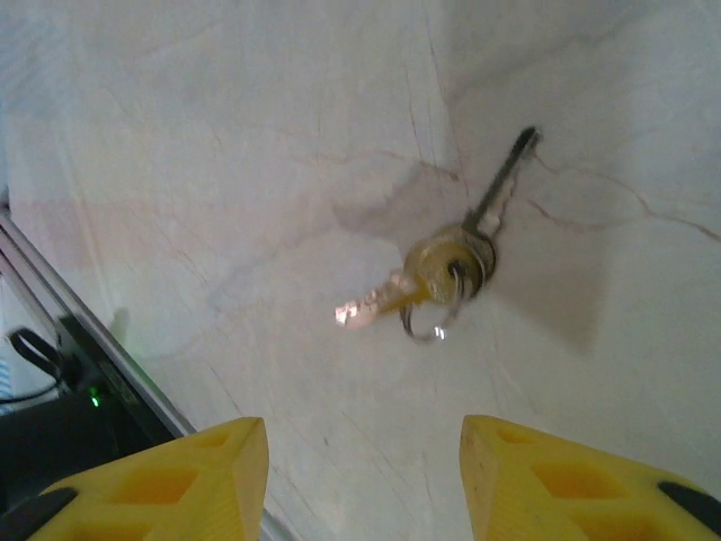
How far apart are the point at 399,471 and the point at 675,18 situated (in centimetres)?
12.4

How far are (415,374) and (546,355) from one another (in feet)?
0.122

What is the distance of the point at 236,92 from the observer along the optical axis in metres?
0.156

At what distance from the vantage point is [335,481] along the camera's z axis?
15.2 cm

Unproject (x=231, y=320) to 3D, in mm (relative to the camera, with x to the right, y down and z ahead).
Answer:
(-50, 20, 180)

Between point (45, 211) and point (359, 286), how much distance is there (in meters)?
0.314

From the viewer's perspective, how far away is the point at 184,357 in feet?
0.701

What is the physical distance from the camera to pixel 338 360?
0.464 feet

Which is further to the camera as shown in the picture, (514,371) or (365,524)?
(365,524)

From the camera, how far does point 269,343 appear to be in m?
0.165

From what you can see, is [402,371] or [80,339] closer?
[402,371]

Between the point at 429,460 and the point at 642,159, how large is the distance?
0.297 feet

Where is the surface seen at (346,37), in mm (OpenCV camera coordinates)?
(-2, -64, 121)

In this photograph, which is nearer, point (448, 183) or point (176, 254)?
point (448, 183)

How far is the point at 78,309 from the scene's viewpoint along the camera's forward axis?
0.314 meters

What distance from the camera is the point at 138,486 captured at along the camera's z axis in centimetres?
7.0

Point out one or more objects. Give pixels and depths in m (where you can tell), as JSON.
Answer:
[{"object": "green light", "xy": [95, 401], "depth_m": 0.255}, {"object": "aluminium rail", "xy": [100, 338], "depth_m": 0.289}, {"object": "small ring", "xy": [434, 320]}, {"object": "key", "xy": [376, 299], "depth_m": 0.127}]

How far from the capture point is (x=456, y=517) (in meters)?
0.120
